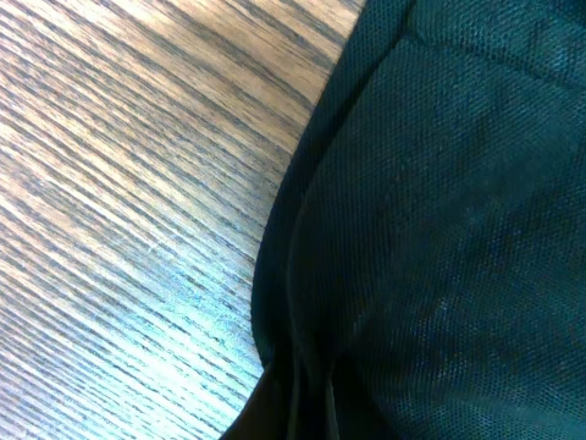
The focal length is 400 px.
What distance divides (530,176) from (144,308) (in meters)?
0.100

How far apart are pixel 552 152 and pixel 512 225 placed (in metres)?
0.019

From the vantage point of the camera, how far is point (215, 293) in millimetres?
100

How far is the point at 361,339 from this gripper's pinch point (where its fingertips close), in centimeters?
1.4

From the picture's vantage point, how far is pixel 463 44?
0.281 feet

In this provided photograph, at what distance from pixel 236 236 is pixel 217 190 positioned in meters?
0.012

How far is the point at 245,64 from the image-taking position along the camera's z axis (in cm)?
9.0

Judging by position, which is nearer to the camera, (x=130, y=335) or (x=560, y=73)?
(x=560, y=73)

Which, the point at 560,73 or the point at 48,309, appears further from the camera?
the point at 48,309

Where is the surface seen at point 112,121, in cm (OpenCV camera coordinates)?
(-4.3, -2.3, 9.6)

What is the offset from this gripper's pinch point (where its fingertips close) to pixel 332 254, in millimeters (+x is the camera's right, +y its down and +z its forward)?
(5, -25, 2)

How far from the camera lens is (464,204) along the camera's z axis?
0.304 feet

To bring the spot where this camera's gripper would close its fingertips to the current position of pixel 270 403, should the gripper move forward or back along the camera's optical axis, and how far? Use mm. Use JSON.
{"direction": "back", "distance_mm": 31}

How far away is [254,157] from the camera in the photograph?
9.3cm

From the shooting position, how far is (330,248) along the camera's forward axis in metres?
0.097

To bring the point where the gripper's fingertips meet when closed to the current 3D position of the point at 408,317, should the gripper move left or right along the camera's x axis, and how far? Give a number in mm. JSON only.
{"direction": "right", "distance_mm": 24}

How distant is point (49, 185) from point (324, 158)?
0.224 ft

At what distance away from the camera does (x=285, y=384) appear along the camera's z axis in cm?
7.1

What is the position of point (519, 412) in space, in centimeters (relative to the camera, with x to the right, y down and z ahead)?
(5.8, 5.0, 9.8)

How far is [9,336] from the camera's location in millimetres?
110

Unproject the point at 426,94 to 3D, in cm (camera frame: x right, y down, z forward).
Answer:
(3.0, -2.8, 8.8)

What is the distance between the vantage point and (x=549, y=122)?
3.42 inches

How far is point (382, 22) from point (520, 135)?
0.132 ft

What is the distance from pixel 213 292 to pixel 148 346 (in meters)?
0.024
